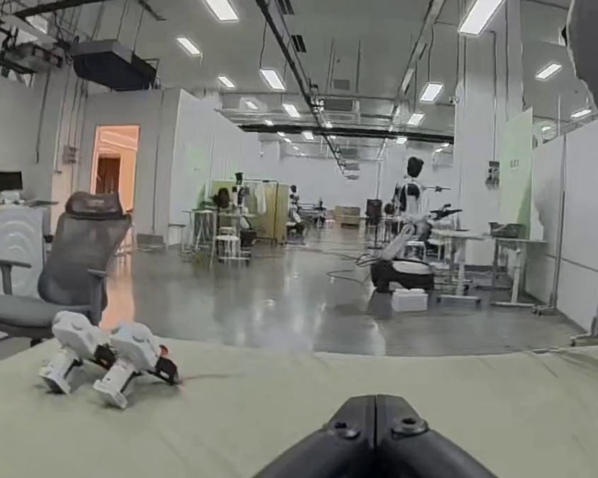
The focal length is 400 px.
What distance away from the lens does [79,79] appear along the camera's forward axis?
6.87 m

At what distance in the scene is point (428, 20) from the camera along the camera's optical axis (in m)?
5.74

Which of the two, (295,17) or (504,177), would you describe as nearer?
(504,177)

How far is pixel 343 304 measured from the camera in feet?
12.87

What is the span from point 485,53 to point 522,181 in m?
3.26

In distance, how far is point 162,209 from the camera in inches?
274.32

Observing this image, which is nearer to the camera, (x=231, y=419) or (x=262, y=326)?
(x=231, y=419)

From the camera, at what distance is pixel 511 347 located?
8.235 feet

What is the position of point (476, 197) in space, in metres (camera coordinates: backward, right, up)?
(-5.574, 2.663, 0.621)

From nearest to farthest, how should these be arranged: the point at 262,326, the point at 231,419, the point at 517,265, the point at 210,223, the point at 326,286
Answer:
the point at 231,419 < the point at 262,326 < the point at 517,265 < the point at 326,286 < the point at 210,223

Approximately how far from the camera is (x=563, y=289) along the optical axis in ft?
10.12

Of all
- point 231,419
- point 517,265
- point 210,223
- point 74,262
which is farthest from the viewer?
point 210,223

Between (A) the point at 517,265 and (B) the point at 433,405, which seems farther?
(A) the point at 517,265

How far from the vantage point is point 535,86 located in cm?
622.1

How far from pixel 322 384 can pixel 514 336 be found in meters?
2.44

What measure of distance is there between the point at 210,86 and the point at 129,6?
2374mm

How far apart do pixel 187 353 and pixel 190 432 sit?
452 mm

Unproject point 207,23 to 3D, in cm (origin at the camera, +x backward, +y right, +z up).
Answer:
(-702.9, -193.2, 415.6)

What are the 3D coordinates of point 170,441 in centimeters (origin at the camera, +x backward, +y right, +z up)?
(-71.2, -26.7, -39.6)

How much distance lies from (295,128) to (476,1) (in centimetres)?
458.6

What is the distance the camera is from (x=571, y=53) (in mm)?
1062

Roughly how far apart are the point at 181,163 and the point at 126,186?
131.3cm

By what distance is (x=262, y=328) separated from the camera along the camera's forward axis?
3171mm
